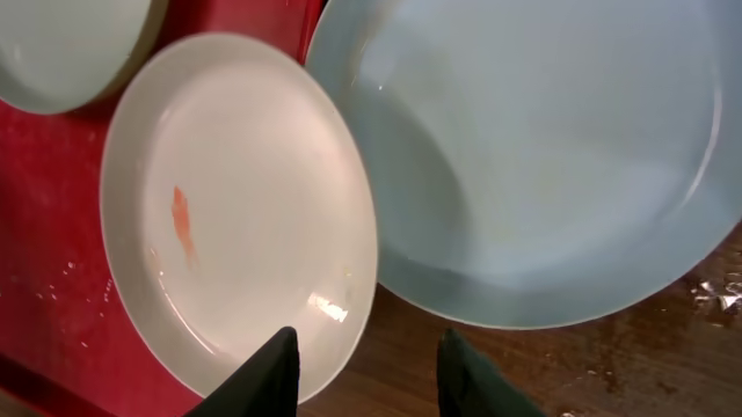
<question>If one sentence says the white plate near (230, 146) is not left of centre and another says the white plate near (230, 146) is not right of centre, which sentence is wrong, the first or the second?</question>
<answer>The first.</answer>
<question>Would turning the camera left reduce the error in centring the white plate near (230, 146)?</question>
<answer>Yes.</answer>
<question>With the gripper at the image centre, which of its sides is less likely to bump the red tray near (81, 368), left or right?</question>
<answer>Right.</answer>
